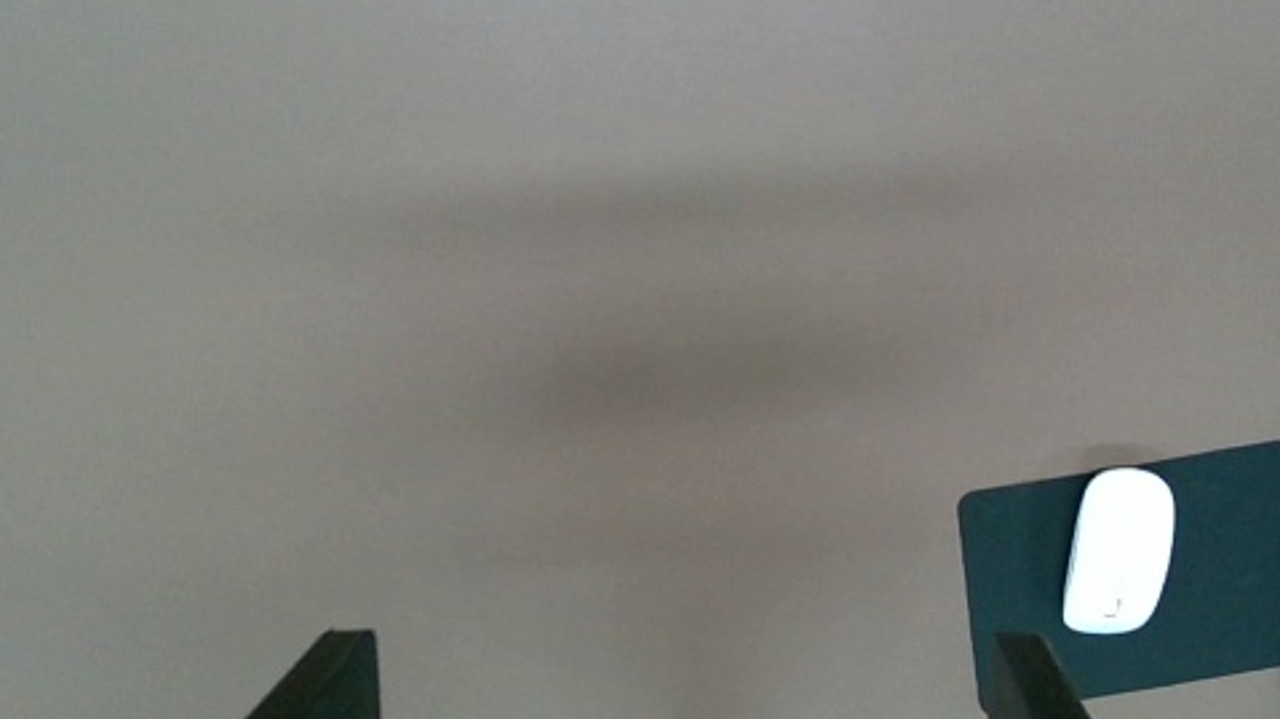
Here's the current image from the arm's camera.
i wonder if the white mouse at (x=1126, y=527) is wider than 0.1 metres No
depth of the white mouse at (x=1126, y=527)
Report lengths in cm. 61
